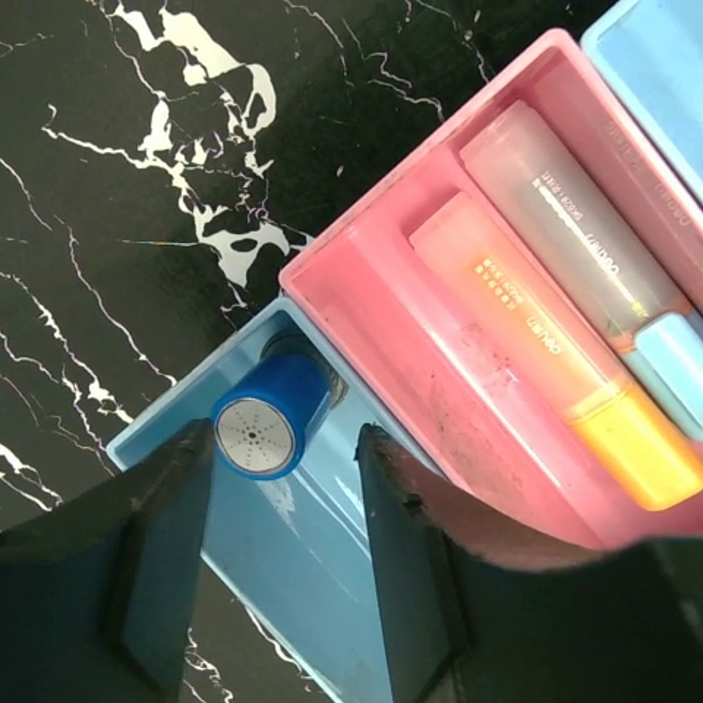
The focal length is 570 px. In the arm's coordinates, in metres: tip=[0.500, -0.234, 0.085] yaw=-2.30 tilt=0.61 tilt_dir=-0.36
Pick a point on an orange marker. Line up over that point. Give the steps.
Orange marker: pixel (555, 368)
Where the gripper would land: (286, 430)
Gap right in the picture ≈ 0.072 m
Gap up in the picture ≈ 0.009 m
Picture right, in the arm's axes = (cos(yaw), sin(yaw)) = (cos(-2.30), sin(-2.30)) = (-0.666, -0.746)
Picture up, in the arm's axes = (-sin(yaw), cos(yaw)) = (0.746, -0.666)
Move = gap right × picture right + gap up × picture up = 0.072 × (-0.666, -0.746) + 0.009 × (0.746, -0.666) = (-0.041, -0.060) m
Goal = tip + move = (0.500, -0.234) + (-0.041, -0.060) = (0.459, -0.294) m
Distance to move = √((-0.041)² + (-0.060)²) = 0.073 m
Lined up before the move (within 0.02 m)? 0.073 ≥ 0.02, so no
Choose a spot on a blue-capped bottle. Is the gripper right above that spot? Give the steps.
Blue-capped bottle: pixel (259, 425)
Where the gripper would land: (286, 430)
Gap right in the picture ≈ -0.007 m
Gap up in the picture ≈ 0.000 m
Picture right, in the arm's axes = (cos(yaw), sin(yaw)) = (cos(-2.30), sin(-2.30)) = (-0.666, -0.746)
Picture up, in the arm's axes = (-sin(yaw), cos(yaw)) = (0.746, -0.666)
Move = gap right × picture right + gap up × picture up = -0.007 × (-0.666, -0.746) + 0.000 × (0.746, -0.666) = (0.005, 0.005) m
Goal = tip + move = (0.500, -0.234) + (0.005, 0.005) = (0.505, -0.229) m
Distance to move = √(0.005² + 0.005²) = 0.007 m
Lined up (within 0.02 m)? 0.007 < 0.02, so yes
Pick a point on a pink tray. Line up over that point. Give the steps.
Pink tray: pixel (409, 293)
Where the gripper would land: (286, 430)
Gap right in the picture ≈ 0.026 m
Gap up in the picture ≈ 0.026 m
Picture right, in the arm's axes = (cos(yaw), sin(yaw)) = (cos(-2.30), sin(-2.30)) = (-0.666, -0.746)
Picture up, in the arm's axes = (-sin(yaw), cos(yaw)) = (0.746, -0.666)
Move = gap right × picture right + gap up × picture up = 0.026 × (-0.666, -0.746) + 0.026 × (0.746, -0.666) = (0.002, -0.037) m
Goal = tip + move = (0.500, -0.234) + (0.002, -0.037) = (0.502, -0.271) m
Distance to move = √(0.002² + (-0.037)²) = 0.037 m
Lined up before the move (within 0.02 m)? 0.037 ≥ 0.02, so no
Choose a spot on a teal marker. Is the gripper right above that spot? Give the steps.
Teal marker: pixel (607, 286)
Where the gripper would land: (286, 430)
Gap right in the picture ≈ 0.083 m
Gap up in the picture ≈ 0.034 m
Picture right, in the arm's axes = (cos(yaw), sin(yaw)) = (cos(-2.30), sin(-2.30)) = (-0.666, -0.746)
Picture up, in the arm's axes = (-sin(yaw), cos(yaw)) = (0.746, -0.666)
Move = gap right × picture right + gap up × picture up = 0.083 × (-0.666, -0.746) + 0.034 × (0.746, -0.666) = (-0.030, -0.085) m
Goal = tip + move = (0.500, -0.234) + (-0.030, -0.085) = (0.470, -0.319) m
Distance to move = √((-0.030)² + (-0.085)²) = 0.090 m
Lined up (within 0.02 m)? 0.090 ≥ 0.02, so no
